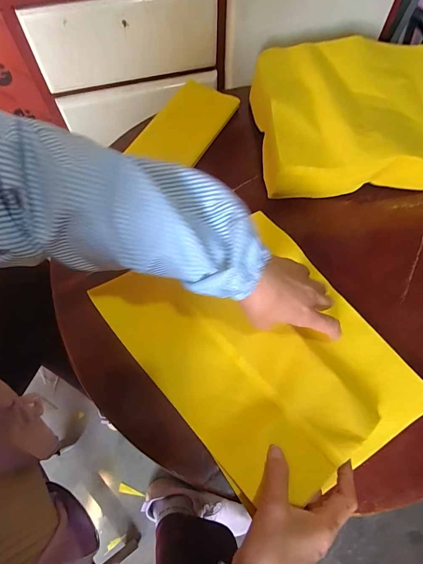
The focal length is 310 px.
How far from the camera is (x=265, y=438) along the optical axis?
336mm

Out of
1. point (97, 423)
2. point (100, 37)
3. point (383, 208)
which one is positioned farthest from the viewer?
point (97, 423)

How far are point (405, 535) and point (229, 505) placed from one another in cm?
46.8

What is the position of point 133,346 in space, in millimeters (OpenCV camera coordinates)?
(-105, 92, 406)

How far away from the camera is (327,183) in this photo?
0.51 m

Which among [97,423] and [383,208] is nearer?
[383,208]

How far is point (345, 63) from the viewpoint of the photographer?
0.57 metres

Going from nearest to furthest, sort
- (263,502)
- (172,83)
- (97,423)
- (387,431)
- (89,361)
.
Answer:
(263,502) < (387,431) < (89,361) < (172,83) < (97,423)

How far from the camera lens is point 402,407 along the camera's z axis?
365mm

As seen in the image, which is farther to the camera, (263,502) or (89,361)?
(89,361)

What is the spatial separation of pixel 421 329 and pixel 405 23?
961 millimetres

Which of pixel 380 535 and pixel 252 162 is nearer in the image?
pixel 252 162

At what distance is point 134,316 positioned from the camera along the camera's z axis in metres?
0.42

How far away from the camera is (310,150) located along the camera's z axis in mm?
478

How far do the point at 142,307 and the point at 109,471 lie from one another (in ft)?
1.97

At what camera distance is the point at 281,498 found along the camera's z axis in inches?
10.67

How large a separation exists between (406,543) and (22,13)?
1360 mm

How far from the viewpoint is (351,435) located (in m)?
0.33

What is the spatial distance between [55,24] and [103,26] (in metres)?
0.08

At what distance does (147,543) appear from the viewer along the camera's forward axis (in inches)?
26.91

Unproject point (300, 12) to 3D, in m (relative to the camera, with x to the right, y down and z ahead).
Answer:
(0.166, -0.498, 0.673)

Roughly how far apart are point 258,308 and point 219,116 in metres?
0.47

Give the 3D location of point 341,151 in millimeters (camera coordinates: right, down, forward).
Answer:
(182, -176, 478)
